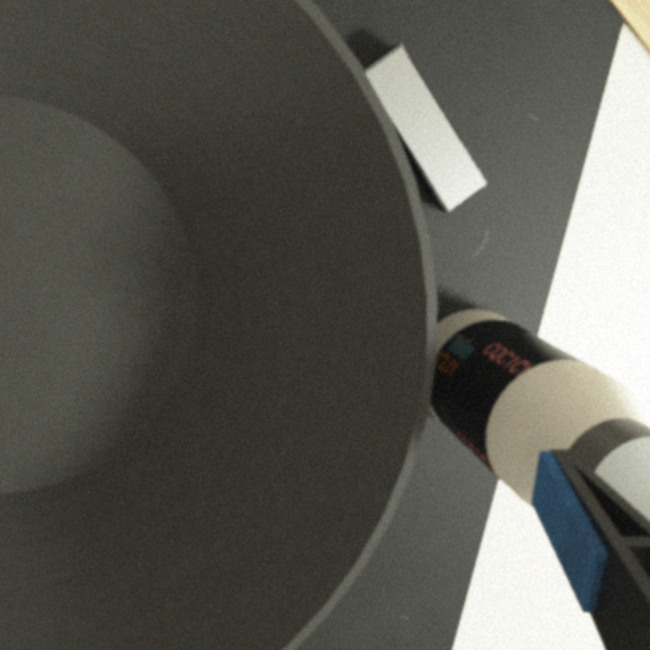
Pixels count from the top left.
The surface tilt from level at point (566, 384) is 69°.
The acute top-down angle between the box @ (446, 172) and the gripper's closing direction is 55°.
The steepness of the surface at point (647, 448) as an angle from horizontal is 0°.
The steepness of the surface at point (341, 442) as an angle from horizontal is 52°.
